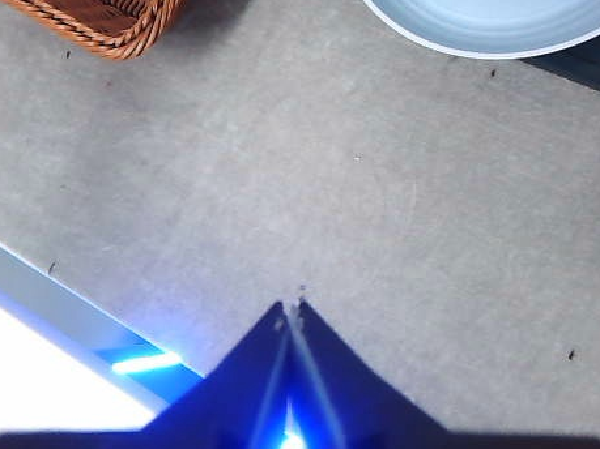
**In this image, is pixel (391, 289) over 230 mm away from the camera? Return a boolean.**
true

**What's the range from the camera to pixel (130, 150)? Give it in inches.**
16.4

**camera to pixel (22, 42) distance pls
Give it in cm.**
44.6

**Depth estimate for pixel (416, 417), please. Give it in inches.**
3.3

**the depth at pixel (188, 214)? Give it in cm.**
40.3

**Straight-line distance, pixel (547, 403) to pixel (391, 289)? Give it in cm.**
10.5

